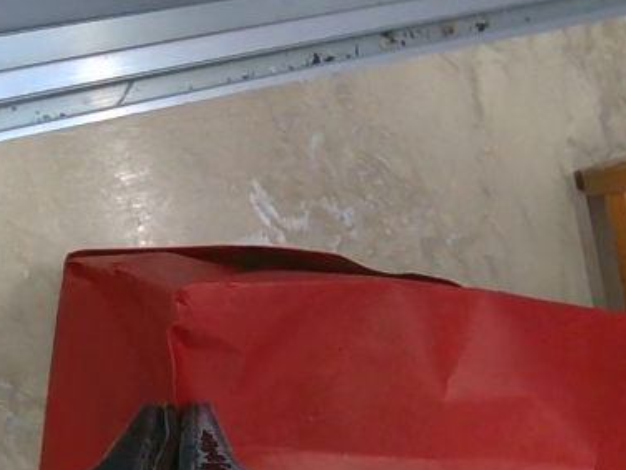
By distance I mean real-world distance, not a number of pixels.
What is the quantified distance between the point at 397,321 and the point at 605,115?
0.201 m

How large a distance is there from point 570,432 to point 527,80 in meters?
0.165

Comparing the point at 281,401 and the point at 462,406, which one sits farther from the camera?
the point at 462,406

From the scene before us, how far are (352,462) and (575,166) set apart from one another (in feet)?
0.661

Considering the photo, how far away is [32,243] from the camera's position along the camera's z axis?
0.702 feet

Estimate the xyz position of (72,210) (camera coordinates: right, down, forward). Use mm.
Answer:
(-77, -8, 221)

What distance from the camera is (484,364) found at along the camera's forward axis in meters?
0.197

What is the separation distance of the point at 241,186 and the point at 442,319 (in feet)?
0.299

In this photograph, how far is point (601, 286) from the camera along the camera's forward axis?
0.333 meters

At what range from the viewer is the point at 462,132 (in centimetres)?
30.1

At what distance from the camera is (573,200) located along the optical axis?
1.077 ft

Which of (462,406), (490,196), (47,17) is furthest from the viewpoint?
(490,196)

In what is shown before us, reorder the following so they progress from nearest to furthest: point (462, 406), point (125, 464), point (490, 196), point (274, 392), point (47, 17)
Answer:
point (125, 464) < point (274, 392) < point (462, 406) < point (47, 17) < point (490, 196)

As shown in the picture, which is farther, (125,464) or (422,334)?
(422,334)

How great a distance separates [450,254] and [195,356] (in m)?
0.158

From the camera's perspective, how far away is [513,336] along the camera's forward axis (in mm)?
202

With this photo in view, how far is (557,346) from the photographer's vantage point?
0.207 metres

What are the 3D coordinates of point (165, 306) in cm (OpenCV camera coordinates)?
(-3.3, 1.6, 15.8)

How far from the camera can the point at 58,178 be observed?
22.0cm

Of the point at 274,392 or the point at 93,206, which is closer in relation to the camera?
the point at 274,392

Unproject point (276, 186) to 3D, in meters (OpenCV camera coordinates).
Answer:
(-0.014, -0.017, 0.258)

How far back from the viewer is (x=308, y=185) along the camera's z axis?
0.866 feet

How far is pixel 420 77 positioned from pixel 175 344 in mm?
177
